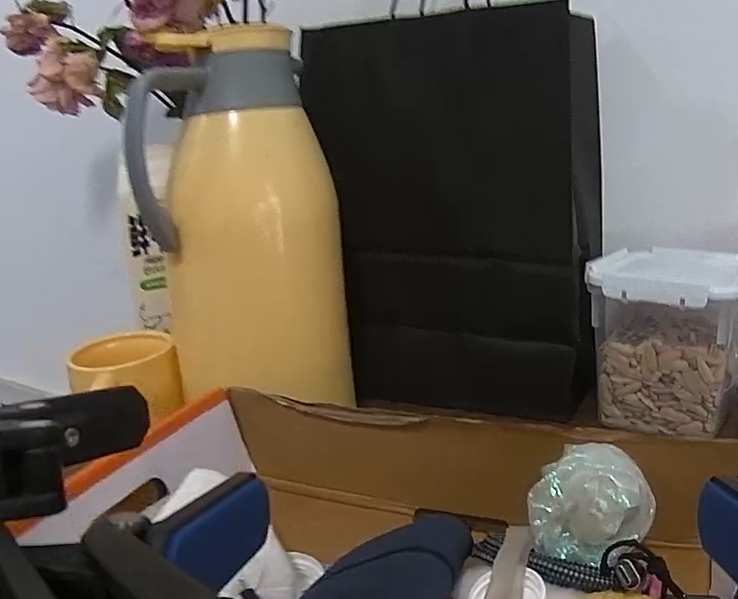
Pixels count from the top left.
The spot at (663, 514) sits 316 mm from the camera.
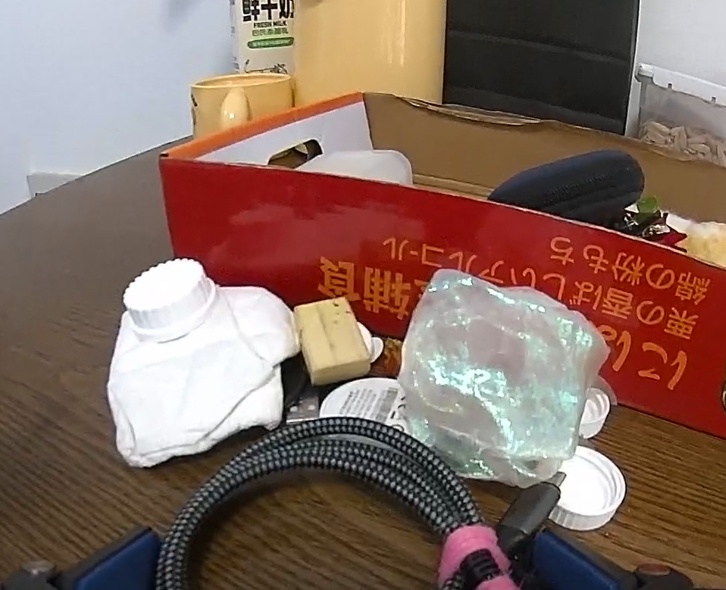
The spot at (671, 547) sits 145 mm from the camera.
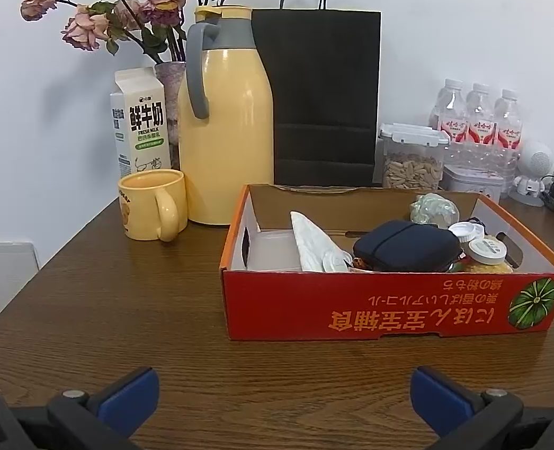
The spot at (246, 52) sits 504 mm from the camera.
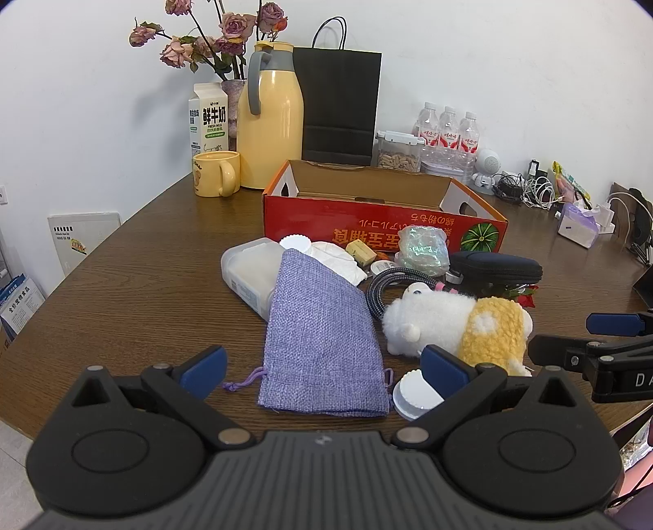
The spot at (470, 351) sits 191 mm from the camera.
